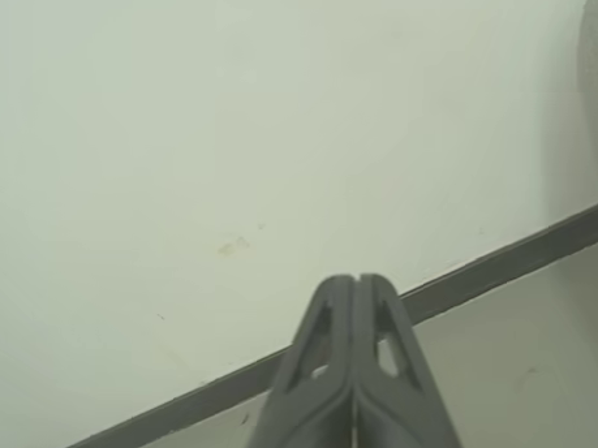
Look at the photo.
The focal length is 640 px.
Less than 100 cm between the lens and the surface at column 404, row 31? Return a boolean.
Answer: true
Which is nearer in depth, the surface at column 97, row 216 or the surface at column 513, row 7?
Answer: surface at column 513, row 7
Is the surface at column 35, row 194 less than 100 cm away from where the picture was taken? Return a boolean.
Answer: true
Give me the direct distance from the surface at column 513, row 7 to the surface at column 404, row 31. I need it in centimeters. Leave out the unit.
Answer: 9
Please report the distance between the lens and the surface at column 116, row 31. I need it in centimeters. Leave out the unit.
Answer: 58
